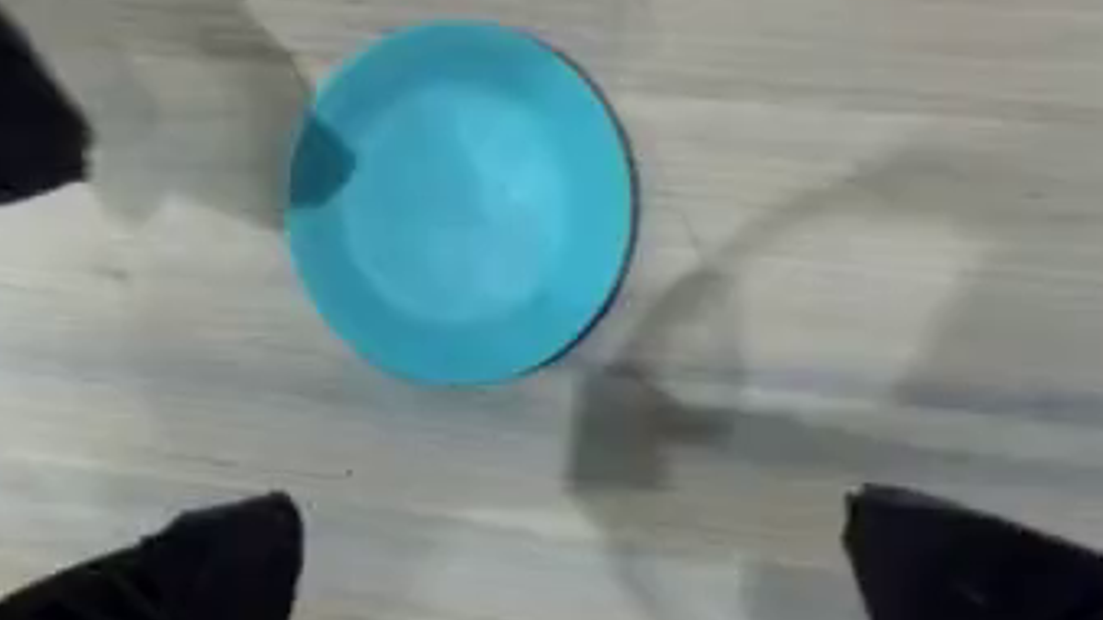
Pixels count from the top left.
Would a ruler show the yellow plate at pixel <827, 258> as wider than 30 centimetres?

not in the image

Locate a plate with one point.

<461, 200>

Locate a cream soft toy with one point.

no cream soft toy in view

